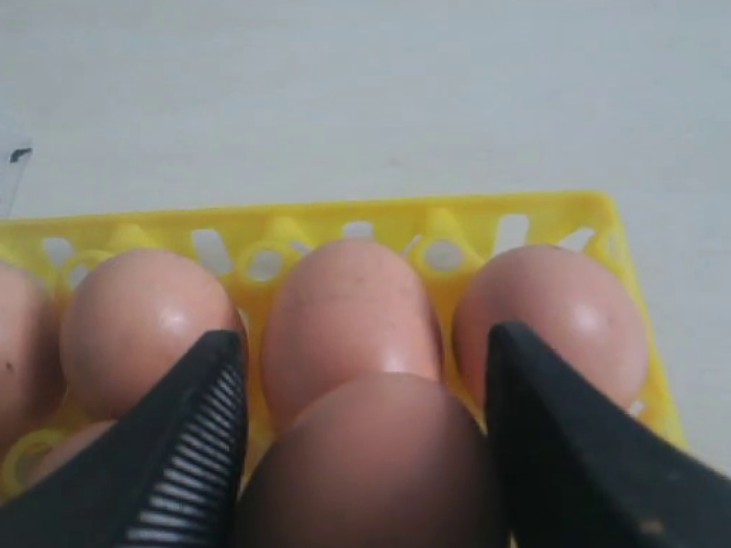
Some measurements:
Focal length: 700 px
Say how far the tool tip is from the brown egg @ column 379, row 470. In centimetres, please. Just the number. 3.0
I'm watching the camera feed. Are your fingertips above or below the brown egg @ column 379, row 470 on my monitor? above
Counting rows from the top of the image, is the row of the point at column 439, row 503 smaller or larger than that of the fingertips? larger
